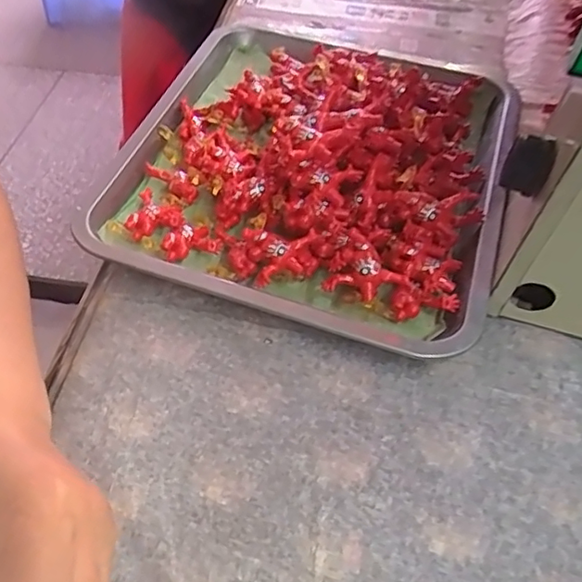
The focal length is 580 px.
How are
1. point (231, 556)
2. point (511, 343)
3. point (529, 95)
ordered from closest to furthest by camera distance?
point (231, 556) → point (511, 343) → point (529, 95)

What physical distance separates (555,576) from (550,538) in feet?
0.061

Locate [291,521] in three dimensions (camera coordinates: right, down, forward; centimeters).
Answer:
(-0.1, 11.5, 28.0)

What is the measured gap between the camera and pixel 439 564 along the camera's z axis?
0.912 feet

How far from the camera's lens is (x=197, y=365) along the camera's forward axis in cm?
33.1

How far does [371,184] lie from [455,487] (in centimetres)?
18.9

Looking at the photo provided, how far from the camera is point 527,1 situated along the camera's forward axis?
26.01 inches

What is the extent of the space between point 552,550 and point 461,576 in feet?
0.156

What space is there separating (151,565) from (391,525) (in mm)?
119

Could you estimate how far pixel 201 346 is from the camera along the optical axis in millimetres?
341

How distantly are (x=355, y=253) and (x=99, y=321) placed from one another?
0.527 feet

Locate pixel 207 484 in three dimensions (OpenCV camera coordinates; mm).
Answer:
(-44, 100, 286)

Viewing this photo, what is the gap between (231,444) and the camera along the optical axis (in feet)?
0.992

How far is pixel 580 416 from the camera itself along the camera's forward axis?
34.3cm

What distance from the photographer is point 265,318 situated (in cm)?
36.0

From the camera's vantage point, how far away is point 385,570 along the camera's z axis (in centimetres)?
27.2

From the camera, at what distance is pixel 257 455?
301 mm

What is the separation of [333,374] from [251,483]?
0.083 m

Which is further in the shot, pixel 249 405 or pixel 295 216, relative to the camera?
pixel 295 216

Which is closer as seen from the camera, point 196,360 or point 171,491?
point 171,491

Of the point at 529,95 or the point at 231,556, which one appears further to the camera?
the point at 529,95

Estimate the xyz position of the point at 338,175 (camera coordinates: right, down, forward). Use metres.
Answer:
(0.026, -0.071, 0.390)

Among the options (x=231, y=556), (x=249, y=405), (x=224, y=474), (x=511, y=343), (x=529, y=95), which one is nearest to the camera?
(x=231, y=556)
